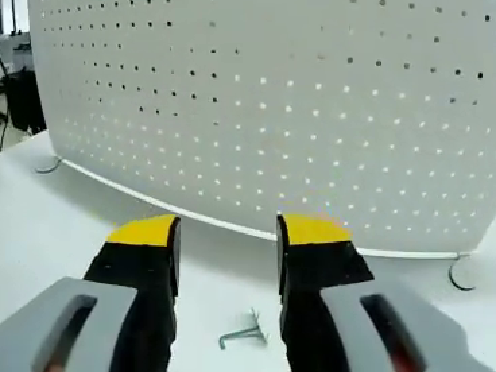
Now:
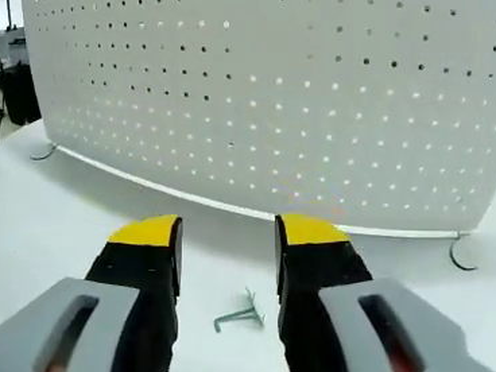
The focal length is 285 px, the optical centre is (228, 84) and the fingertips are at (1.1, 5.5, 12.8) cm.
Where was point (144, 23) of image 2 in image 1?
[154, 46]
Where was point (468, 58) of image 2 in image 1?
[474, 88]
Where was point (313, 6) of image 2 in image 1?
[322, 35]
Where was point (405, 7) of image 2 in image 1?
[414, 38]
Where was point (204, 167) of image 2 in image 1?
[211, 189]
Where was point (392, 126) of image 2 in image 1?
[398, 153]
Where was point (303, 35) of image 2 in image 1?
[313, 65]
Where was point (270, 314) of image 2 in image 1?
[273, 332]
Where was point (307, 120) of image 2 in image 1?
[315, 147]
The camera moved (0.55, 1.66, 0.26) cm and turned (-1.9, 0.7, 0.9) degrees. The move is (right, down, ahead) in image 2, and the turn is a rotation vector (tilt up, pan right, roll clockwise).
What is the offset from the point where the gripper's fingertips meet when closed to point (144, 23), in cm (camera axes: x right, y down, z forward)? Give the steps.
Same point in image 1: (154, 46)
Lens distortion: too large to triangulate
Depth ≈ 29.9 cm
Right of the camera ≈ -9.2 cm
Down from the camera ≈ -6.7 cm
Offset = (right, down, depth) − fingertips = (-9.2, -6.7, 29.9) − (1.1, 5.5, 12.8) = (-10.3, -12.2, 17.1) cm
Between the fingers? no
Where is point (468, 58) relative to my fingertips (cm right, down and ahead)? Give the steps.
Same point in image 1: (474, 88)
Lens distortion: too large to triangulate
Depth ≈ 18.2 cm
Right of the camera ≈ 20.9 cm
Down from the camera ≈ -2.2 cm
Offset = (right, down, depth) − fingertips = (20.9, -2.2, 18.2) − (1.1, 5.5, 12.8) = (19.8, -7.7, 5.4) cm
Between the fingers? no
